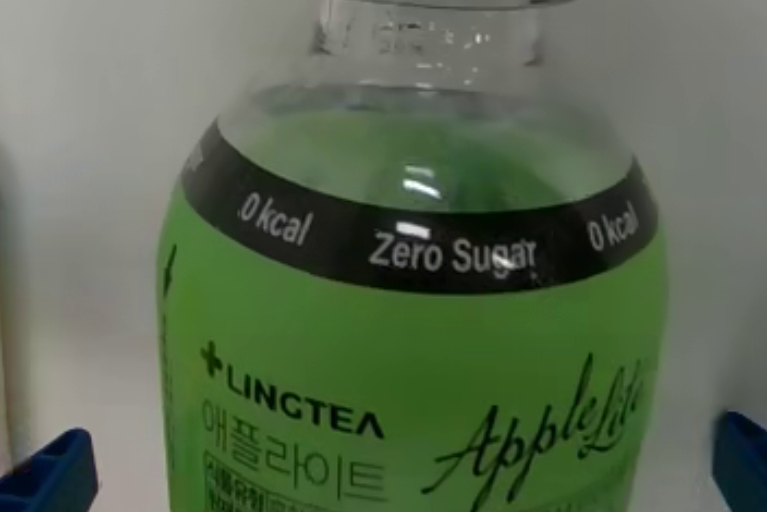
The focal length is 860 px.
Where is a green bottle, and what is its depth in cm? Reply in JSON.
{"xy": [408, 338], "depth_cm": 8.1}
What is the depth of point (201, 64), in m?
0.148
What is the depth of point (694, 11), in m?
0.118
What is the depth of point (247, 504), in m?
0.092
